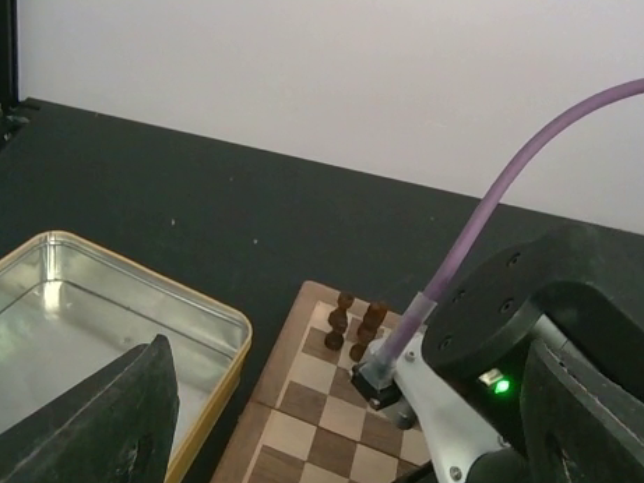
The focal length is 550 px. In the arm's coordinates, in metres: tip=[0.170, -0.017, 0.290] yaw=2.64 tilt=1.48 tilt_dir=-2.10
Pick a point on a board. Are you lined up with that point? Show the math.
Board: at (308, 444)
Where the gripper would land if it went straight down: below the picture
Gap right in the picture: about 0.049 m
Gap up in the picture: about 0.164 m
Picture right, in the arm's axes = (cos(yaw), sin(yaw)) = (cos(2.64), sin(2.64)) = (-0.877, 0.481)
Picture up, in the arm's axes = (-sin(yaw), cos(yaw)) = (-0.481, -0.877)
Move = gap right * picture right + gap up * picture up = 0.049 * (-0.877, 0.481) + 0.164 * (-0.481, -0.877) = (-0.122, -0.120) m
New position = tip + move = (0.170, -0.017) + (-0.122, -0.120) = (0.048, -0.137) m
Length of the move = sqrt((-0.122)^2 + (-0.120)^2) = 0.171 m
Lined up (within 0.02 m)? 0.171 >= 0.02, so no
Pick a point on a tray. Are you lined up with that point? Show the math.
Tray: at (53, 311)
Where the gripper would land if it went straight down: below the picture
Gap right in the picture: about -0.157 m
Gap up in the picture: about 0.248 m
Picture right, in the arm's axes = (cos(yaw), sin(yaw)) = (cos(2.64), sin(2.64)) = (-0.877, 0.481)
Picture up, in the arm's axes = (-sin(yaw), cos(yaw)) = (-0.481, -0.877)
Move = gap right * picture right + gap up * picture up = -0.157 * (-0.877, 0.481) + 0.248 * (-0.481, -0.877) = (0.018, -0.293) m
New position = tip + move = (0.170, -0.017) + (0.018, -0.293) = (0.188, -0.310) m
Length of the move = sqrt(0.018^2 + (-0.293)^2) = 0.294 m
Lined up (within 0.02 m)? 0.294 >= 0.02, so no
